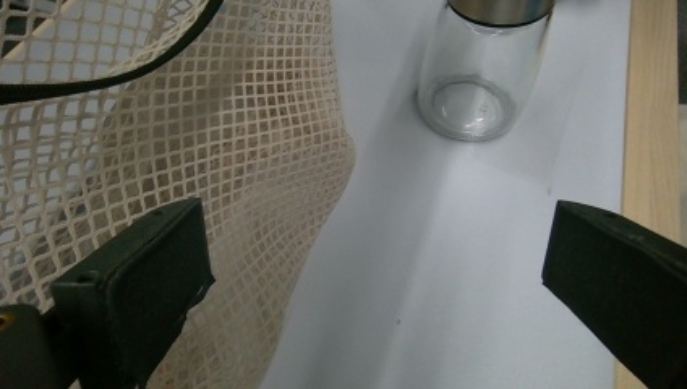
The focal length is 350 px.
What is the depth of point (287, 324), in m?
0.185
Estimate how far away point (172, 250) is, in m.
0.073
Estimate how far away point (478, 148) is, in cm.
22.4
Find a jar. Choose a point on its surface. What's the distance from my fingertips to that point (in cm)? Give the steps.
Where the fingertips would meet: at (375, 214), depth: about 11.2 cm
Jar: at (478, 73), depth: about 18.7 cm
Forward = object depth - fingertip depth = 18.7 - 11.2 = 7.5 cm
Right of the fingertips: about 6.3 cm
Down from the fingertips: about -7.1 cm
Total distance = sqrt(forward^2 + right^2 + down^2) = sqrt(7.5^2 + 6.3^2 + (-7.1)^2) = 12.1 cm
